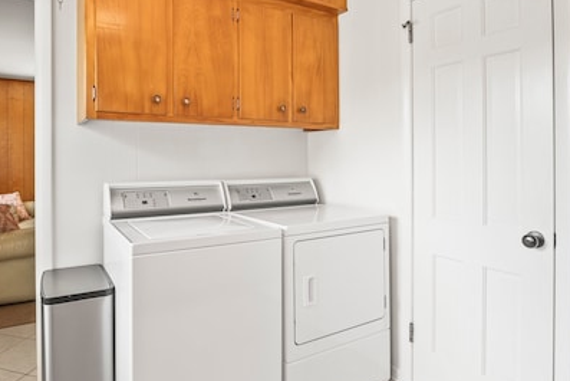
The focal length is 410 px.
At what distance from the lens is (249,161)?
264 centimetres

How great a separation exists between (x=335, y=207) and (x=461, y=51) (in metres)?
1.09

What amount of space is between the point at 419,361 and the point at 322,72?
1692 millimetres

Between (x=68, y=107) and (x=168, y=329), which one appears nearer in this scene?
(x=168, y=329)

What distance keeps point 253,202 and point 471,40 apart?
139cm

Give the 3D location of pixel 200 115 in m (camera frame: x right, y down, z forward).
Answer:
(-0.45, -0.40, 2.11)

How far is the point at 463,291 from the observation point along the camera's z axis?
208cm

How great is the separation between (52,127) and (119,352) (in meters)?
1.11

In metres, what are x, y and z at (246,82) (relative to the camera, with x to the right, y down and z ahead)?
(-0.22, -0.61, 2.25)

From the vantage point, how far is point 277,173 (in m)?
2.78

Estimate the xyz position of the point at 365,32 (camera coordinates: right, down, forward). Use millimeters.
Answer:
(468, -940, 2431)

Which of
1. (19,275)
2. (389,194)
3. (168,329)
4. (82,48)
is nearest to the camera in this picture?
(168,329)

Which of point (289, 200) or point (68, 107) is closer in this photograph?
point (68, 107)

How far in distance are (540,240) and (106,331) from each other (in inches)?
70.7

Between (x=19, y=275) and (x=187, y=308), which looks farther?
(x=19, y=275)

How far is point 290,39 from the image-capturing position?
2.42 meters

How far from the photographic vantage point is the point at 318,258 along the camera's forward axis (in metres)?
1.98

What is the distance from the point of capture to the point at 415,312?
231 cm

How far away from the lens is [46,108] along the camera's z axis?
191 cm

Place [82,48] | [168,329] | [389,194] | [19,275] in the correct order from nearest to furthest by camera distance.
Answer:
[168,329] → [82,48] → [389,194] → [19,275]

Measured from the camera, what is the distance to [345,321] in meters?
2.12

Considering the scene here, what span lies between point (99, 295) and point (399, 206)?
1557mm

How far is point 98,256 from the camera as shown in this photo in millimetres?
2123
